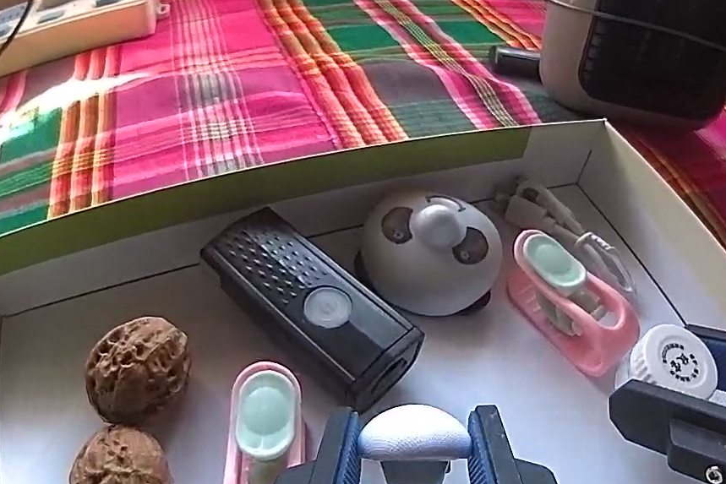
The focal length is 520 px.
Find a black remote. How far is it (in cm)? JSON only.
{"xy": [296, 292], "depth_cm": 13.7}
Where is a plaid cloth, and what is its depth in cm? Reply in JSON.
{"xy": [268, 60], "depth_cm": 26.0}
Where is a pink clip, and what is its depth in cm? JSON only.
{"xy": [559, 296], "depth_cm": 15.4}
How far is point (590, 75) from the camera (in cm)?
23.3
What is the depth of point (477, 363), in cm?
15.7
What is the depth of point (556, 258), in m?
0.158
